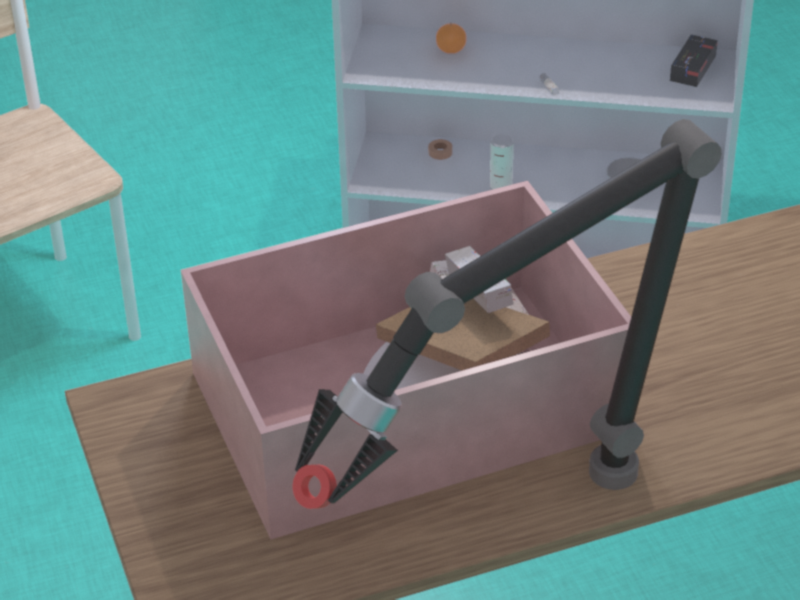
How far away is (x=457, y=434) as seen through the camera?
9.257ft

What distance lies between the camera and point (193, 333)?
2.989 metres

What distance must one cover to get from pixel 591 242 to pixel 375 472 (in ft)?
6.536

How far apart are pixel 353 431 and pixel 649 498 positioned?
1.569 ft

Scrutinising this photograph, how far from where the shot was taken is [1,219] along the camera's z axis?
13.478ft

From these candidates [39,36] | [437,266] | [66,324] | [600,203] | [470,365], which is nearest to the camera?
[600,203]

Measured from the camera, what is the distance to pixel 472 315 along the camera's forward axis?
3011mm

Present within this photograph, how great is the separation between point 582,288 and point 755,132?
2.275 m

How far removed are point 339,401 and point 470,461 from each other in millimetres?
414

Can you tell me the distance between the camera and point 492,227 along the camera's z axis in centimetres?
313.1

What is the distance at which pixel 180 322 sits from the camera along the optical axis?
4538mm

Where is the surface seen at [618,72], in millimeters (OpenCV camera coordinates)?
(490, -510, 4203)

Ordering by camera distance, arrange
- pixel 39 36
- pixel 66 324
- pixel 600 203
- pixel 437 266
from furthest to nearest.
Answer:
1. pixel 39 36
2. pixel 66 324
3. pixel 437 266
4. pixel 600 203

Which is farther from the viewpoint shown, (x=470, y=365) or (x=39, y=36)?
(x=39, y=36)

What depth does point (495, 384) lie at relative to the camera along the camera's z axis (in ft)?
9.140

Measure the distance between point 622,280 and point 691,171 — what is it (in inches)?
29.05

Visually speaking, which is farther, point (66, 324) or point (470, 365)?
point (66, 324)

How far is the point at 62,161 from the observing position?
14.008 ft

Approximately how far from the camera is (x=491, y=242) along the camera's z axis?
3.151m

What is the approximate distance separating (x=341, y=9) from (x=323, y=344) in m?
1.195

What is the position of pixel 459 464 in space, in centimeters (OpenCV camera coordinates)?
(9.1, 25.1, 286.4)

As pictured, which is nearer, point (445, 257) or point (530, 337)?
point (530, 337)

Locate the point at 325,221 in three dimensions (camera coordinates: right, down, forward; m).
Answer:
(-0.192, -0.202, 4.832)
